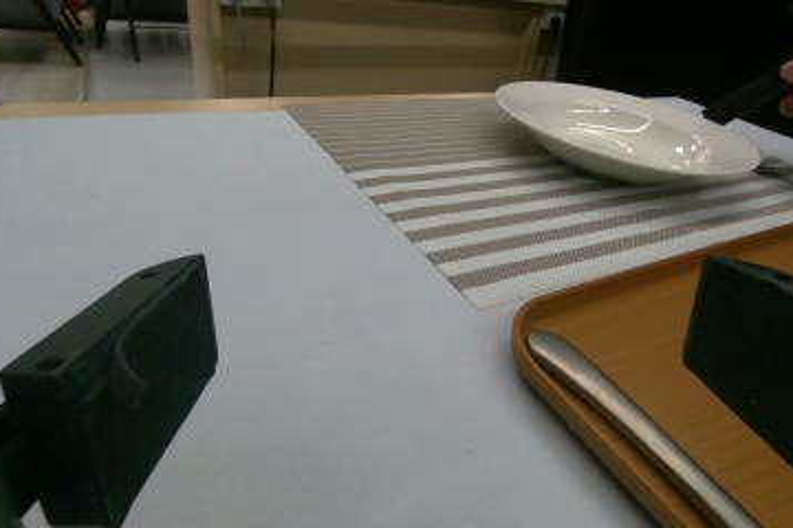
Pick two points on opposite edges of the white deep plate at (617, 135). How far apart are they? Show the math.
True span ~ 18.3 cm
Opposite edges: (507, 111), (754, 168)
Span in the image = sqrt((754 - 507)**2 + (168 - 111)**2) = 253 px
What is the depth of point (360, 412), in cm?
16.8
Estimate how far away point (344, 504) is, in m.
0.14
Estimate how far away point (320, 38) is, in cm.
148.2
